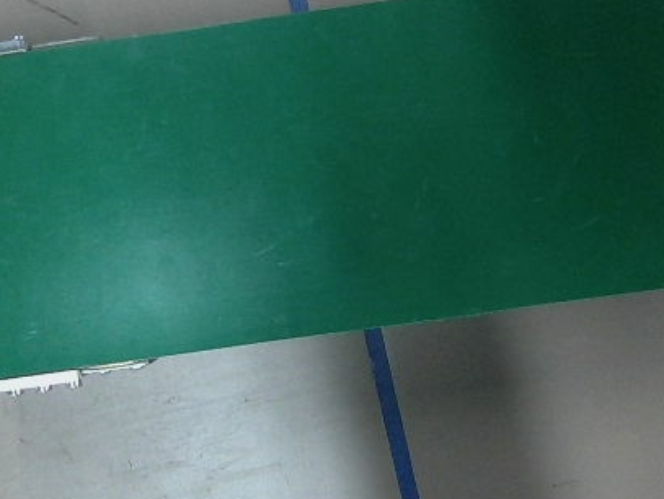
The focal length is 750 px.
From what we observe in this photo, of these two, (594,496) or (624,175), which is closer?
(624,175)

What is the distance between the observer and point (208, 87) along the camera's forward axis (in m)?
0.35

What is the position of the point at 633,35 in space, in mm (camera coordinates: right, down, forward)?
(140, -100, 357)

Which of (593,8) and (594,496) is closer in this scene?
(593,8)

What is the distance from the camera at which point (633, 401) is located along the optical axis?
429 millimetres

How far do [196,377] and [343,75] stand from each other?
0.19 m

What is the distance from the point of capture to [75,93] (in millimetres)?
353

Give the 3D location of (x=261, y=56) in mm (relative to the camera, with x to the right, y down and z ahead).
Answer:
(-33, -90, 355)

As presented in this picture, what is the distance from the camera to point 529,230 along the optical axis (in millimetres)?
356

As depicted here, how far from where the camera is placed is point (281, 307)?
13.93 inches

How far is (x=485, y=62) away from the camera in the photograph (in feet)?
1.17

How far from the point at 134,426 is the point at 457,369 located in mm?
187

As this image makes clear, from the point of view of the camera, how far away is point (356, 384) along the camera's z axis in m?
0.43

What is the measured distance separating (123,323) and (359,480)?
16.8cm

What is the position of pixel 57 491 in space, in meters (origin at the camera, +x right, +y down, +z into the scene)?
(-0.158, 0.139, 0.426)

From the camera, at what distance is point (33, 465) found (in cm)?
42.6

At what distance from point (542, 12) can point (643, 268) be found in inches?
5.06

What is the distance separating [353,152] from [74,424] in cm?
22.5

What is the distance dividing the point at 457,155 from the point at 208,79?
122mm

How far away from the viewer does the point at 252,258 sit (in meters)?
0.35

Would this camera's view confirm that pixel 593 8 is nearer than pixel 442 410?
Yes
